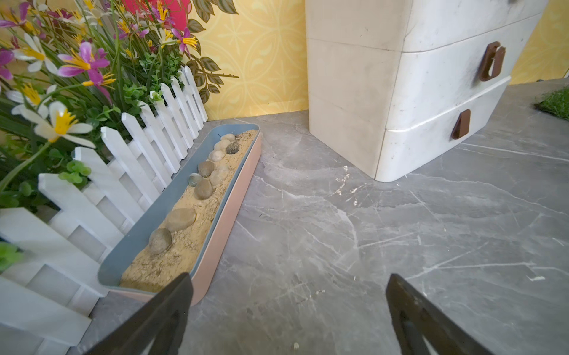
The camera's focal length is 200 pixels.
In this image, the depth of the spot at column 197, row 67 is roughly 45.1 cm.
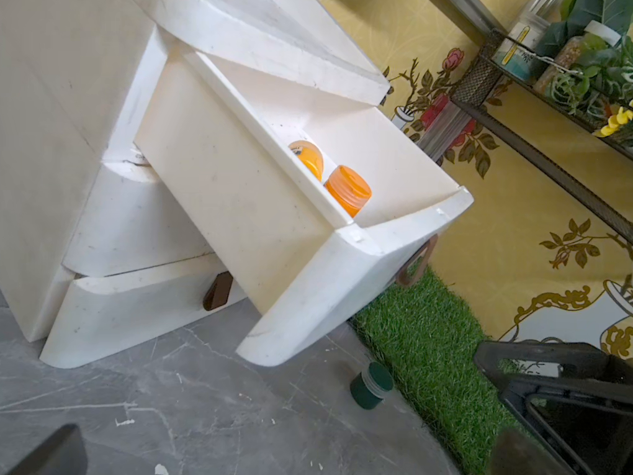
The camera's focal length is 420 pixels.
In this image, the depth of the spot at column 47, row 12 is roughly 22.4 cm.
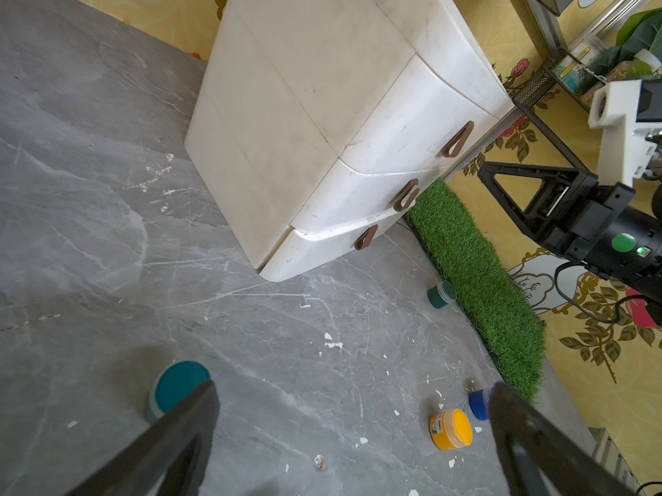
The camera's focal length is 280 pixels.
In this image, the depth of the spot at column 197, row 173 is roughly 31.8 cm.
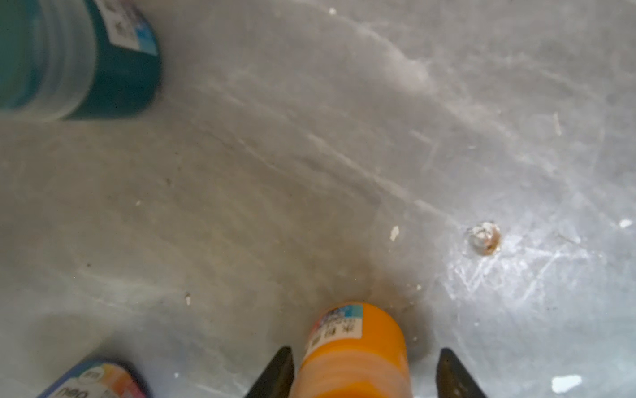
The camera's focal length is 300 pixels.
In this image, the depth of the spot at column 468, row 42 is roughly 7.7 cm.
